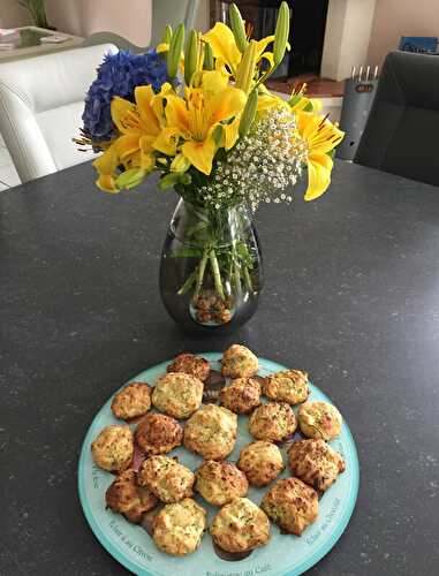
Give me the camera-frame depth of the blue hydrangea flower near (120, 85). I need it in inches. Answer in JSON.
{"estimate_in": 44.4}
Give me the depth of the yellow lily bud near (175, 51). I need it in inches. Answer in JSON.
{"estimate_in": 45.0}
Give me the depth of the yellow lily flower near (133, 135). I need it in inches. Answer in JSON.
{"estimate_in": 44.6}
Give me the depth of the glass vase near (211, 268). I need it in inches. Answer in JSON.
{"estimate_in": 51.2}
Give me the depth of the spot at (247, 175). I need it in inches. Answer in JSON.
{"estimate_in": 44.8}
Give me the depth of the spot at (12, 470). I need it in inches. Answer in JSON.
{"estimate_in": 47.1}
